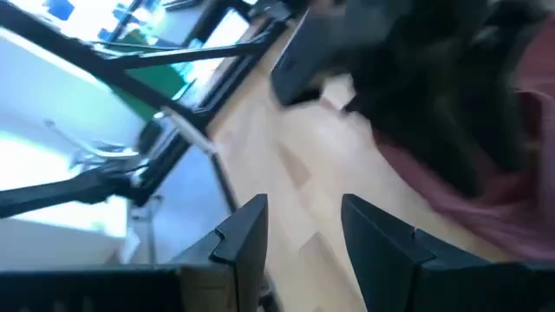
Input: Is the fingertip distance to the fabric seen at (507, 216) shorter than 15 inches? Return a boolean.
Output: True
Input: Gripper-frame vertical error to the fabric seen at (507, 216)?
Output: 2.8 inches down
